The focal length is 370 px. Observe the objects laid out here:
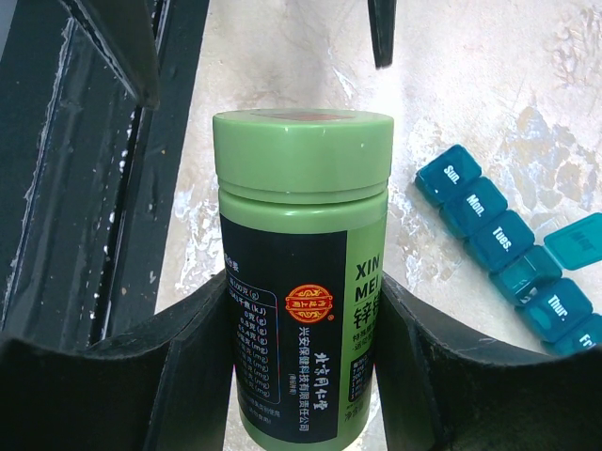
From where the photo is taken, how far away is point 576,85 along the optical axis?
0.952 ft

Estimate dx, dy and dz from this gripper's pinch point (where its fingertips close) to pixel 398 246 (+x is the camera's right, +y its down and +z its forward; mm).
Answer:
(67, -7, 122)

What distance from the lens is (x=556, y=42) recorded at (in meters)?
0.30

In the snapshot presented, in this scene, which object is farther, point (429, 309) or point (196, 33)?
point (196, 33)

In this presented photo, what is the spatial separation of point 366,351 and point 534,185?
0.772 ft

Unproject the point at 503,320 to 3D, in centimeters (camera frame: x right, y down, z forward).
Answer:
(13.9, 6.4, 26.2)

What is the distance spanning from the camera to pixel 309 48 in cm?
29.6

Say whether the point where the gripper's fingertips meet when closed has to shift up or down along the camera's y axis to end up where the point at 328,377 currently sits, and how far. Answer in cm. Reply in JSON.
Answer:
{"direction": "down", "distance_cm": 2.5}

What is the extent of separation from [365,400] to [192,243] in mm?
186

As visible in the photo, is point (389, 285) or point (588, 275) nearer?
point (389, 285)

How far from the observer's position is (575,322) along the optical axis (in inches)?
9.41

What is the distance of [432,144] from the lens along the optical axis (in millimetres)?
283

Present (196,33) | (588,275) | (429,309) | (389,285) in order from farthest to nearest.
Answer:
(196,33) > (588,275) > (389,285) > (429,309)

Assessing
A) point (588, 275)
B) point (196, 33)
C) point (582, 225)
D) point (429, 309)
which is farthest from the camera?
point (196, 33)

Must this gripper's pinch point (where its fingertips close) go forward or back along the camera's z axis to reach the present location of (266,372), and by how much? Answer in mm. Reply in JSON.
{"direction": "back", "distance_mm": 41}

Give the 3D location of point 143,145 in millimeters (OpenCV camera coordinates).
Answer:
(-129, -67, 287)

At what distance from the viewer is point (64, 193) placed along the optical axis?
0.895ft

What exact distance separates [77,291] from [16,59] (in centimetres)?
19.0

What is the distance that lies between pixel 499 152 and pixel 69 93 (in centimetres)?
33.6

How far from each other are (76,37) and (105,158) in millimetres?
105

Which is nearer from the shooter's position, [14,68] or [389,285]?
[389,285]

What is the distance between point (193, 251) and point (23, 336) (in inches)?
5.15

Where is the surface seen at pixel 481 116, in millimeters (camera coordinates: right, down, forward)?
(135, -90, 287)

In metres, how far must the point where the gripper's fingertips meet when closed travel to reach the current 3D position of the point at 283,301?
0.05

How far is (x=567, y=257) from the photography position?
0.791 feet

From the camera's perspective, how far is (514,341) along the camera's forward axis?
0.26 metres

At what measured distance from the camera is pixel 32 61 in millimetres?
287
